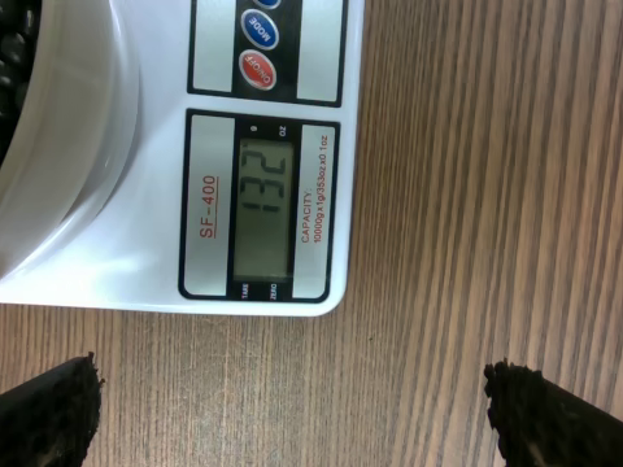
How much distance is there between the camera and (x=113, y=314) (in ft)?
0.568

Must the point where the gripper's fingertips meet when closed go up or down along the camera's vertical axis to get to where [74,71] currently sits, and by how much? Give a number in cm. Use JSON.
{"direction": "up", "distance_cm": 6.4}

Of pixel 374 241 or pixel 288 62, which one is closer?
pixel 288 62

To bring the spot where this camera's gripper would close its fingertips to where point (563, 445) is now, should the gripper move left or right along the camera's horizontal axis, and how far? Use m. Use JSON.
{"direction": "right", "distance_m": 0.047}

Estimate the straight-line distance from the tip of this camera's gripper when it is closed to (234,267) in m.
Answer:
0.068

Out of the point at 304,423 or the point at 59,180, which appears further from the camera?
the point at 304,423

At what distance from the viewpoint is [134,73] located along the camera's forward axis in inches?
5.62

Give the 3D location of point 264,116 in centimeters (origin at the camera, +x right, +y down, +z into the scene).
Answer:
(-1.7, -4.2, 15.2)

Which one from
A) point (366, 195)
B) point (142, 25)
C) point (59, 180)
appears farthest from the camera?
point (366, 195)

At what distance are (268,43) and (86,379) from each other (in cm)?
12.1

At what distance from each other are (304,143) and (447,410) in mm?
129

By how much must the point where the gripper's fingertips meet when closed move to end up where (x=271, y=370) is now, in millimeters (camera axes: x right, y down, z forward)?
(-15, 24, 83)

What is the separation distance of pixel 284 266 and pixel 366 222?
0.135 feet

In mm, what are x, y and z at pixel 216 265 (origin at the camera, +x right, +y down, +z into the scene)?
(-35, 12, 153)

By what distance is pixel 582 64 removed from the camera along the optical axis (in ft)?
0.573

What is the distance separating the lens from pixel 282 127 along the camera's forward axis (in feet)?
0.502

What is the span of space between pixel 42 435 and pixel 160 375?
10.4 centimetres

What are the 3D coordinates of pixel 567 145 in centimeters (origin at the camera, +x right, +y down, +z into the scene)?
(10.8, -3.7, 17.8)

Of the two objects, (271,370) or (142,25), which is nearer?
(142,25)

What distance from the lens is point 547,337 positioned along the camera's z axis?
7.20 inches

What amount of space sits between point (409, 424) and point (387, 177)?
0.352ft

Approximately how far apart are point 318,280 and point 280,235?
22 millimetres

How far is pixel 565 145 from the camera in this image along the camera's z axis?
17.8cm

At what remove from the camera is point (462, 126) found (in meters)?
0.174

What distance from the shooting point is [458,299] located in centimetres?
18.0

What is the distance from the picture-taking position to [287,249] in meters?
0.156

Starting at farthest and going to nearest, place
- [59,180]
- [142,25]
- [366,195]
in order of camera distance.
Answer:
[366,195] → [142,25] → [59,180]
